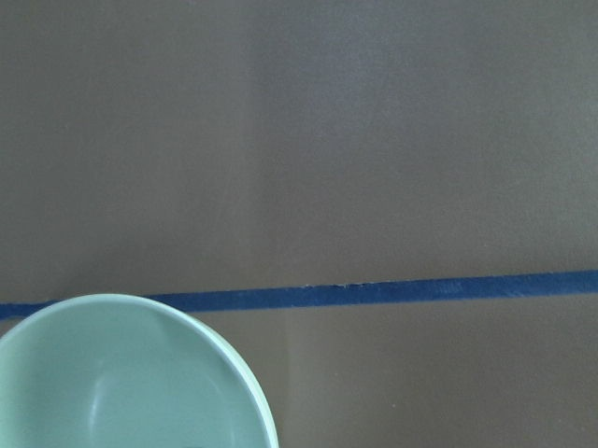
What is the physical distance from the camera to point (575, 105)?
0.664 ft

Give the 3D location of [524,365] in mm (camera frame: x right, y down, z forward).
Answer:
(100, 64, 192)

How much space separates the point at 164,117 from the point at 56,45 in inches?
3.32

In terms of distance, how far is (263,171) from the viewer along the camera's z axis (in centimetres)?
22.1

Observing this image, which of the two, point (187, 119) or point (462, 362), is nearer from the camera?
point (462, 362)

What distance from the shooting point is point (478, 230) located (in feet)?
0.662

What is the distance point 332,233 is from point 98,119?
5.71 inches

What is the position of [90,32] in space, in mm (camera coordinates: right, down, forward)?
(-121, -110, 248)

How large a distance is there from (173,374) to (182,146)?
11.6 centimetres

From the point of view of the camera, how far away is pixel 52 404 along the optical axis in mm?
202

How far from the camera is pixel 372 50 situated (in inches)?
8.68

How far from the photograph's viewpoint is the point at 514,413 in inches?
7.48

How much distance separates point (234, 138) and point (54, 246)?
11.4 centimetres

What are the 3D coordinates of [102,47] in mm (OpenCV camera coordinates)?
(-112, -100, 245)

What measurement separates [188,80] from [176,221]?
77mm

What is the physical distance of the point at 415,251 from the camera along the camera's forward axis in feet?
0.672

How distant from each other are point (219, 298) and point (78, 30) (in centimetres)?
17.6

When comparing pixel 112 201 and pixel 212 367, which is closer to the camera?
pixel 212 367

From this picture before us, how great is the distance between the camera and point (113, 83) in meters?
0.241

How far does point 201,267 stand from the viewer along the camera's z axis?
0.220m

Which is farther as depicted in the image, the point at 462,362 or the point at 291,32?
the point at 291,32
